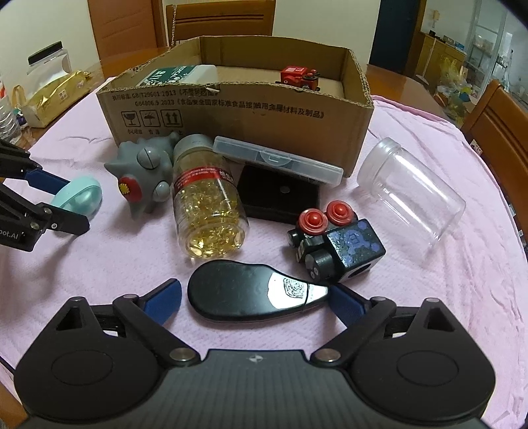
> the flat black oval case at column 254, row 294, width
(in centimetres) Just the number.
3.4
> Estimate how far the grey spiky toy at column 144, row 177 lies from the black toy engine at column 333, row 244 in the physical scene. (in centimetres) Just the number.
13.3
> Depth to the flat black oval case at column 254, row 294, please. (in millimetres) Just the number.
138
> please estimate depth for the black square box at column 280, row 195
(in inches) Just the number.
7.4
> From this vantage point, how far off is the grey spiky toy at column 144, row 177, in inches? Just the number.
6.1
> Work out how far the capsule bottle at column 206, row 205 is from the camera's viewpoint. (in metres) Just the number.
0.144
